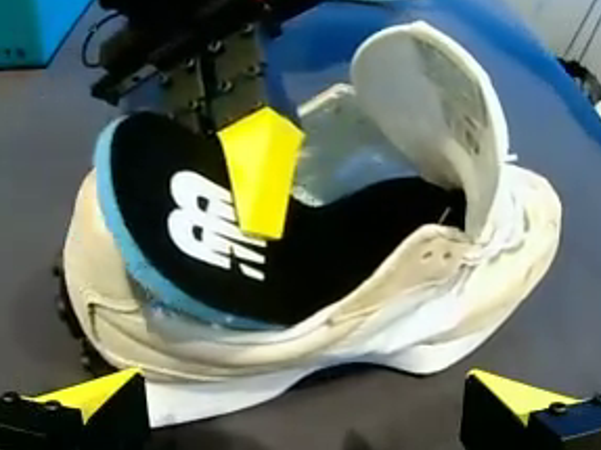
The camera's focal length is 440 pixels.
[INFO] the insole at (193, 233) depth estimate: 5 inches
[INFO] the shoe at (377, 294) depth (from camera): 6 inches
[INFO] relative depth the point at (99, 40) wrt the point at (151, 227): 10 inches
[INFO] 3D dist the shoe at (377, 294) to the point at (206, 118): 3 inches
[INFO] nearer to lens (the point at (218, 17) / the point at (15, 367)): The point at (218, 17)
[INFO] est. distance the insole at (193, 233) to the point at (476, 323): 6 inches
